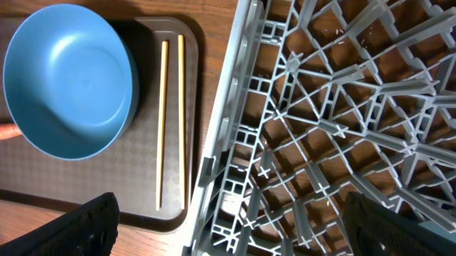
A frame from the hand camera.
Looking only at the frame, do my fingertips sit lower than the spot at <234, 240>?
No.
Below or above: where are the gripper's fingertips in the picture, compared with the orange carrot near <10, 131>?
Below.
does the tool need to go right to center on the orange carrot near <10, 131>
No.
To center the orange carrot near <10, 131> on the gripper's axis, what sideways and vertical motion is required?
0.343 m left; 0.086 m down.
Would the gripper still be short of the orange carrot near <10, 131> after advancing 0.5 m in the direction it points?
No.
